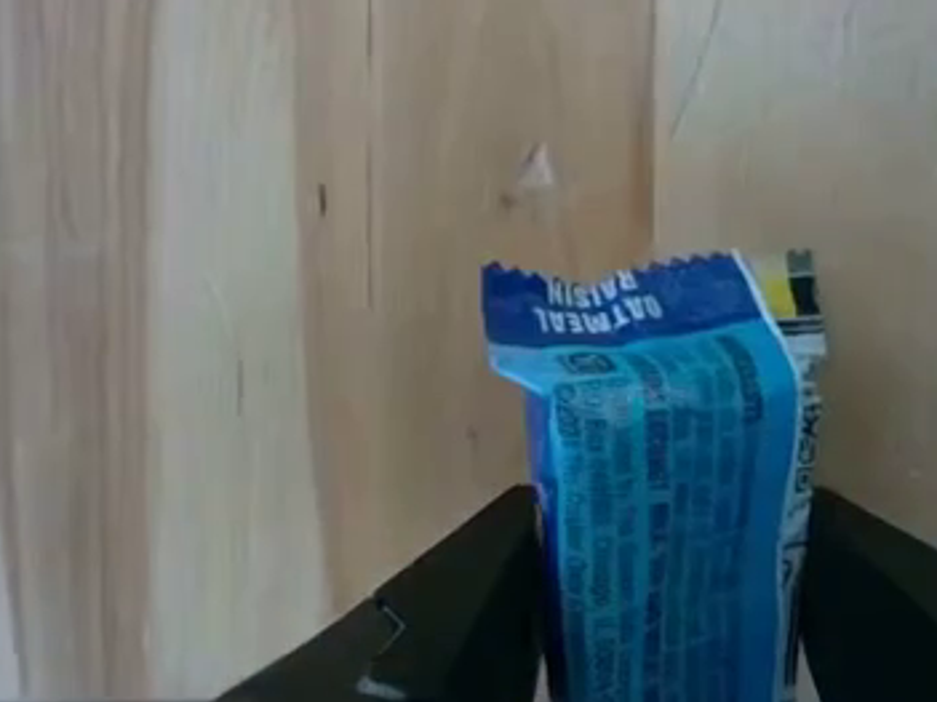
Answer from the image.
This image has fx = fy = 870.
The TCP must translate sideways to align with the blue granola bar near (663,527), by 3 mm left.
